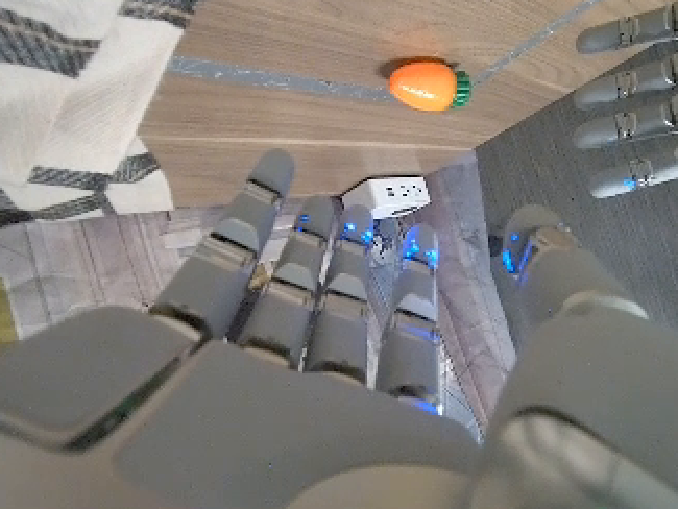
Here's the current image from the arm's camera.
[request] What's the camera depth reading for point (38, 165)? Answer in a sentence.
[reply] Point (38, 165) has a depth from the camera of 32.3 cm.
[request] Along the viewing direction, how far away is point (426, 122)? Answer in a sentence.
[reply] From the lens, point (426, 122) is about 56.9 cm away.
[request] Is distance camera to point (480, 355) smaller than 100 cm? Write 1 for yes and 0 for no.
[reply] 1
